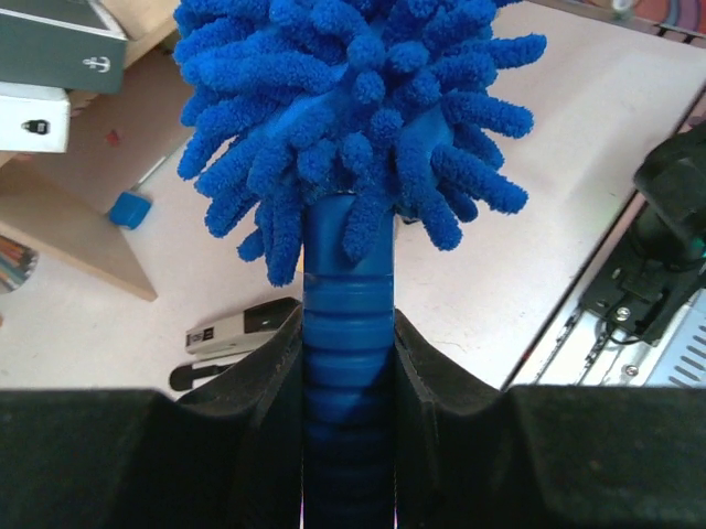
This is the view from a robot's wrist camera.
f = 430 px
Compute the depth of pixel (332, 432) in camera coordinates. 107 mm
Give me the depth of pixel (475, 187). 98 mm
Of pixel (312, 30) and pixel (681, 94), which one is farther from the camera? pixel (681, 94)
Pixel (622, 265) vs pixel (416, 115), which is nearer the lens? pixel (416, 115)
